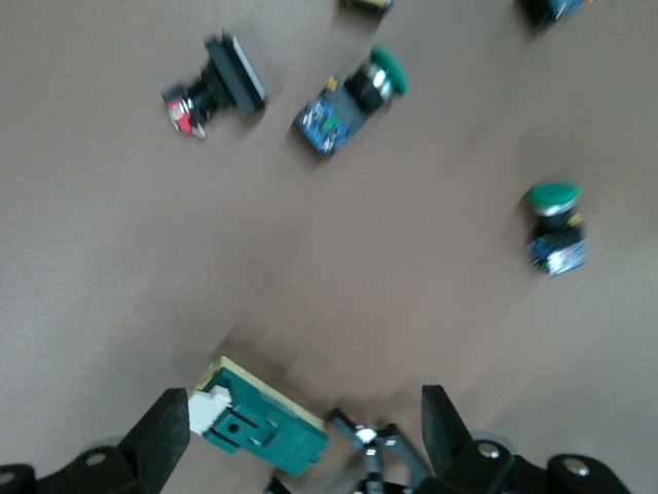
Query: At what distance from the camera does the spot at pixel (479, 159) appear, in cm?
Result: 33.3 centimeters
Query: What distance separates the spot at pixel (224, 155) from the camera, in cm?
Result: 28.9 centimeters
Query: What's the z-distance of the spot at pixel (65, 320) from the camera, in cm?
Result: 29.7 centimeters
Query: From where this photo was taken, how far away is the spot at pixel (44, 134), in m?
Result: 0.261 meters
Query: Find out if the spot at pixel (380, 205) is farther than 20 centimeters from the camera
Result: yes
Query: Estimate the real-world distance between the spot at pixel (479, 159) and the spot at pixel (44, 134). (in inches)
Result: 12.7 inches
